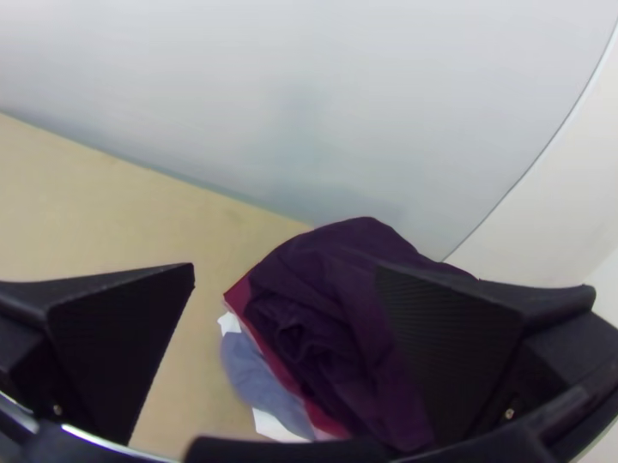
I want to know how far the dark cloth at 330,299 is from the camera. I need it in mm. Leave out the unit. 251
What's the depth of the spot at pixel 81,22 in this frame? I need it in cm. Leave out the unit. 32.8
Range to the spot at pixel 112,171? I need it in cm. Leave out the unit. 49.5
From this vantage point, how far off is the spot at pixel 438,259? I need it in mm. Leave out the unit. 827
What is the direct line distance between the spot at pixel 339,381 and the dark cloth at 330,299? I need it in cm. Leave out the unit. 7.4
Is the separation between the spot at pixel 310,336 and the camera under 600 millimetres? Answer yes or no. Yes
